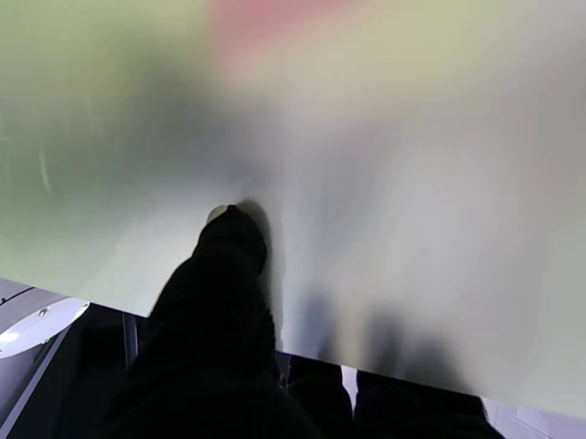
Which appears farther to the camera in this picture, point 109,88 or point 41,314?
point 41,314

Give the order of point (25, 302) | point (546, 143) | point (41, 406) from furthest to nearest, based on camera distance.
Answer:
point (41, 406) → point (25, 302) → point (546, 143)

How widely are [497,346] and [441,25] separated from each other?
0.316 ft

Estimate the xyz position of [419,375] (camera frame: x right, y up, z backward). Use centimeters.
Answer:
(4.0, -4.9, -10.0)

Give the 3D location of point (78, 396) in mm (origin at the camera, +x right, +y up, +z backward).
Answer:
(-2188, -1816, -3466)

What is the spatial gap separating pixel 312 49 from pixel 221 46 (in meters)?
0.031

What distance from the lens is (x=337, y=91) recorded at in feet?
0.344

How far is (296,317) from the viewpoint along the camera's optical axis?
11.3cm

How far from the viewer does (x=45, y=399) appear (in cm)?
307.3

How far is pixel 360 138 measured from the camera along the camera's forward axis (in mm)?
105

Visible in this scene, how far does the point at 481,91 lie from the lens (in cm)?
9.3

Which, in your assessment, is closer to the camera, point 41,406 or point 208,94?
point 208,94

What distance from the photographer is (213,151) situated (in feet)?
0.388

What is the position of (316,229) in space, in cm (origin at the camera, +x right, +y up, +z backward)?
(0.8, -0.3, -11.1)

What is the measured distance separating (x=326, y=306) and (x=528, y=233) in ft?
0.215

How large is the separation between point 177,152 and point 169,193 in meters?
0.015

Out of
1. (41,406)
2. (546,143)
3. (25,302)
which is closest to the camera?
(546,143)

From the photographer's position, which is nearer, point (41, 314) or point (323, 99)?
point (323, 99)

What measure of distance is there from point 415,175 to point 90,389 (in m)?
4.470

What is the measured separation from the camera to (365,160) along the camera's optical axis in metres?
0.105

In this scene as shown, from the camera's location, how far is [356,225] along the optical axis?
107 mm

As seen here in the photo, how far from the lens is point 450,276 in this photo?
0.099 meters
